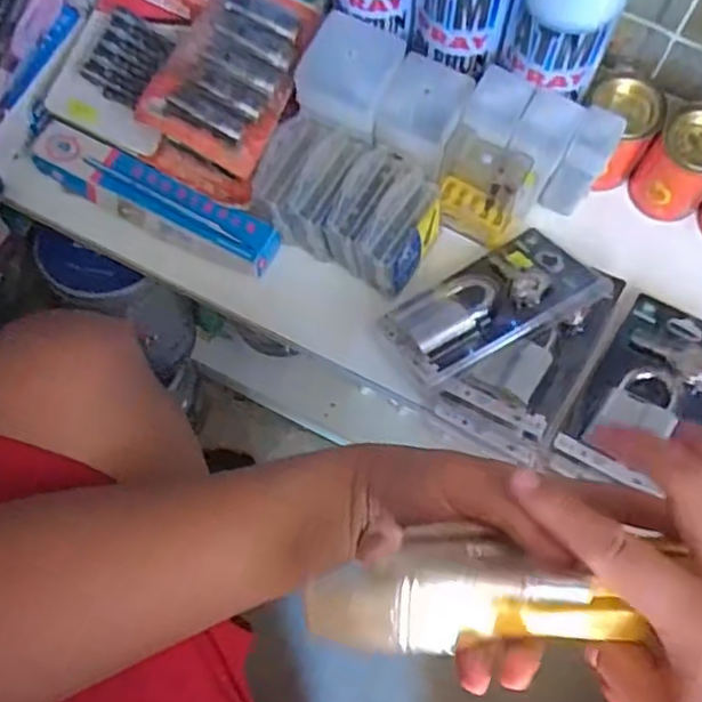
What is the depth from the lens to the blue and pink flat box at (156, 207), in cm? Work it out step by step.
Opposite edges: (33, 141), (275, 258)
Actual size across the line of sight ~ 20.5 cm
Apparent size = sqrt((275 - 33)**2 + (258 - 141)**2) = 269 px
Focal length ~ 700 px
Depth = focal length * actual size / apparent size = 700 * 20.5 / 269 = 53.3 cm
